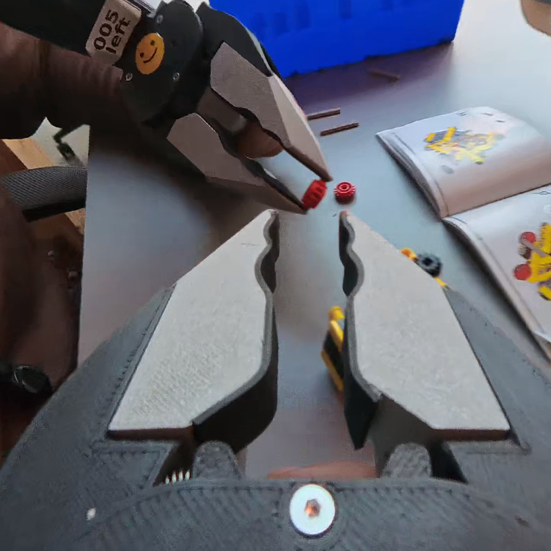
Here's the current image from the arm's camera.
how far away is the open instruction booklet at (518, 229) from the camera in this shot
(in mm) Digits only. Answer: 233
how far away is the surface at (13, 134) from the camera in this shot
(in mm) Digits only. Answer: 438
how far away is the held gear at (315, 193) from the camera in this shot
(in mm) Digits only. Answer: 189
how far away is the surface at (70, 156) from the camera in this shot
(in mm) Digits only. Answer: 1849
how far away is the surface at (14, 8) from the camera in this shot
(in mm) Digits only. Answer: 177
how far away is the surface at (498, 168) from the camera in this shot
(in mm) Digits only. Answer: 263
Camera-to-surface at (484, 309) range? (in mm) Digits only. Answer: 222
